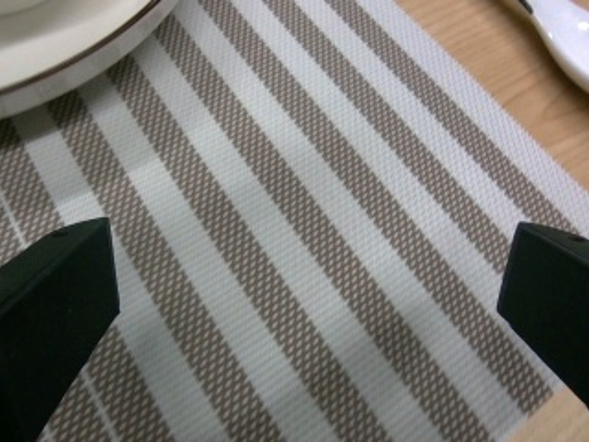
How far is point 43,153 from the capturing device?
12.1 centimetres

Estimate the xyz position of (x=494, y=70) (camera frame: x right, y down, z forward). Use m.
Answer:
(0.078, -0.059, 0.161)

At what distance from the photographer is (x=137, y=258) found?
11.2cm

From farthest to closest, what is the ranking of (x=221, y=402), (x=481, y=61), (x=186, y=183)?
1. (x=481, y=61)
2. (x=186, y=183)
3. (x=221, y=402)

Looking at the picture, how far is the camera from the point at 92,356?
0.101m

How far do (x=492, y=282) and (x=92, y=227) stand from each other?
4.42 inches

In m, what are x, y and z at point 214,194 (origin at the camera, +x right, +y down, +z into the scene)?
(-0.025, -0.008, 0.123)

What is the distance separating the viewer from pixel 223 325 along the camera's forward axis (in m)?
0.109

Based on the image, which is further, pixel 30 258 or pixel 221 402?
pixel 221 402

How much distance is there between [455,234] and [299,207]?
5.0cm

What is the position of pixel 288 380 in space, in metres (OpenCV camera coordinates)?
(-0.002, 0.042, 0.106)

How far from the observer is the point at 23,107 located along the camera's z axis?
103 mm

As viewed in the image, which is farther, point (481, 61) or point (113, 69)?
point (481, 61)

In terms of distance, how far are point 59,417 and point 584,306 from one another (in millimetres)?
115

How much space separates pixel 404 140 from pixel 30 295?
0.395ft

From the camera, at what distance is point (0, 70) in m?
0.119

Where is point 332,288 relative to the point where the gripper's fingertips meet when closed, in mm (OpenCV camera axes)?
(8, 12, 3)

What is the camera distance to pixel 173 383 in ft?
0.332

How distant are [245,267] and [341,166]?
0.154 ft

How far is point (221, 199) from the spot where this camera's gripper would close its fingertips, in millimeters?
30

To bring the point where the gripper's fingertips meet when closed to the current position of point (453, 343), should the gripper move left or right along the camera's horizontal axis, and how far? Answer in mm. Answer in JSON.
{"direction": "right", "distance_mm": 42}

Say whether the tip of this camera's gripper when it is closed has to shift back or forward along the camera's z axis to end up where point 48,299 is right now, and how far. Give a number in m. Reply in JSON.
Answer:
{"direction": "back", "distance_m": 0.052}

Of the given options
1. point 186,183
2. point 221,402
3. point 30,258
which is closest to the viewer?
point 30,258

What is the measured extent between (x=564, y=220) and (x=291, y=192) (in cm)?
9.1

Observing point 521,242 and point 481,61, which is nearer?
point 521,242

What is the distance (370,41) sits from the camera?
158 mm

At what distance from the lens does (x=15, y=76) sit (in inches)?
4.65
